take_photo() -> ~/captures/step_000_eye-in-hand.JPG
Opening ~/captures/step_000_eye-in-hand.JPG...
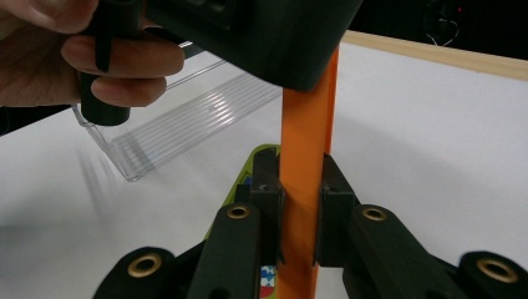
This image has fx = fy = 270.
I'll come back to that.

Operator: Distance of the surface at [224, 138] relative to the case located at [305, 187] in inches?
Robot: approximately 9.0 in
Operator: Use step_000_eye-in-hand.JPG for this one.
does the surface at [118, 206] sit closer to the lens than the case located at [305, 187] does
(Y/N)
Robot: N
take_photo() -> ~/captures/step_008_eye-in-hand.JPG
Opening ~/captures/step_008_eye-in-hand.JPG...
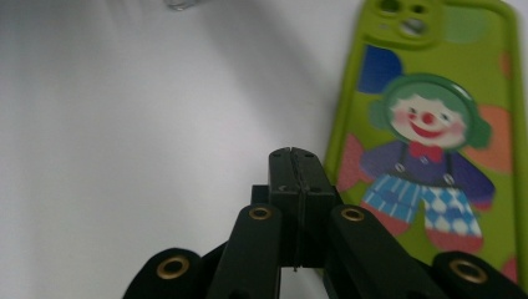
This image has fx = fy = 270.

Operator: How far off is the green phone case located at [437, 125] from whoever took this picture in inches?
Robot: approximately 4.4 in
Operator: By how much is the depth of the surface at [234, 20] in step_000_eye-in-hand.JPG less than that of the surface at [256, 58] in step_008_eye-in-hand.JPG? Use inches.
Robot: 4.0 in
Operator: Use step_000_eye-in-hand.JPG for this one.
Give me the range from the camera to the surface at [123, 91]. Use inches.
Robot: approximately 5.3 in
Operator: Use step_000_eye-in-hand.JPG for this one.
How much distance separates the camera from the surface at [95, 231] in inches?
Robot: approximately 9.2 in
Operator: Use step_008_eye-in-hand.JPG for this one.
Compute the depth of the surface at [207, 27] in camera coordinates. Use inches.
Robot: approximately 6.5 in
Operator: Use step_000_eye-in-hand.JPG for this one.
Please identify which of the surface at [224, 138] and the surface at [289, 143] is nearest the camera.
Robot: the surface at [289, 143]
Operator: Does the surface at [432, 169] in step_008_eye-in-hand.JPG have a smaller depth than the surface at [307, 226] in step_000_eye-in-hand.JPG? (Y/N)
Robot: N
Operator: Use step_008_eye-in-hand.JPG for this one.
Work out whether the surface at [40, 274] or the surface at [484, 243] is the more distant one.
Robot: the surface at [40, 274]
